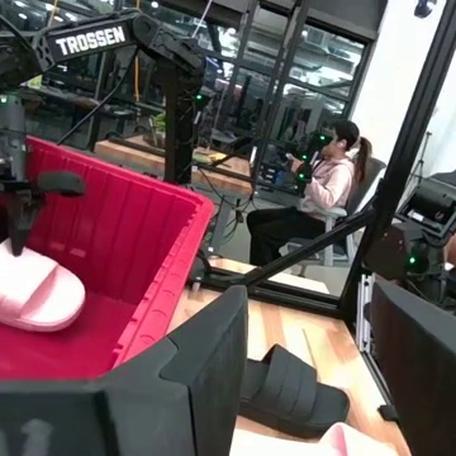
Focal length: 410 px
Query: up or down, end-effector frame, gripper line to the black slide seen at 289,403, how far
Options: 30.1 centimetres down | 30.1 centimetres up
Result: 30.1 centimetres down
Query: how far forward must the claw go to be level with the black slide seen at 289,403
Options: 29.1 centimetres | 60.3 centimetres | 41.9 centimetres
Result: 29.1 centimetres
